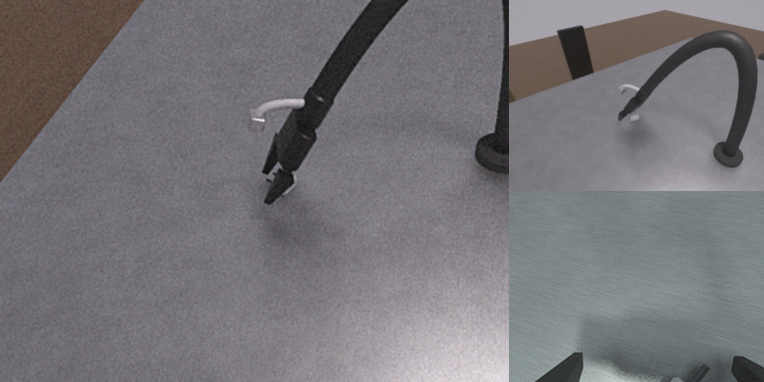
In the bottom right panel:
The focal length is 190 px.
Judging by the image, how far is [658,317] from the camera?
0.441 ft

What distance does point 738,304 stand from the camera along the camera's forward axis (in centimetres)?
13.1

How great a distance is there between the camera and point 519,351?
0.14 m

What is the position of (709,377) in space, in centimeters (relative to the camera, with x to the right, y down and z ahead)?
(4.5, 5.7, 12.1)

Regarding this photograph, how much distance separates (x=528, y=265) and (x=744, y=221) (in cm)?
17.3

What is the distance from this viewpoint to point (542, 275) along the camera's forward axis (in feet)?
0.51

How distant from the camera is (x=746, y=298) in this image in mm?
132

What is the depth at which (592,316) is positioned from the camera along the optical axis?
14.0 cm

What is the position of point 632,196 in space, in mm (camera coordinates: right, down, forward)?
(-4, -75, 165)

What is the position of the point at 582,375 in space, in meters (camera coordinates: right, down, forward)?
(-0.038, 0.061, 0.129)

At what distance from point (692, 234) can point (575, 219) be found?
98 mm

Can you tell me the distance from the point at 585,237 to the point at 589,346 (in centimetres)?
8.7

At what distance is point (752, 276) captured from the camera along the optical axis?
13.6 cm

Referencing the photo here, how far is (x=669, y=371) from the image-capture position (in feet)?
0.41

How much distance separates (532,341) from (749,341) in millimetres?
151

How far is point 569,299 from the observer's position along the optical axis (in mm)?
145
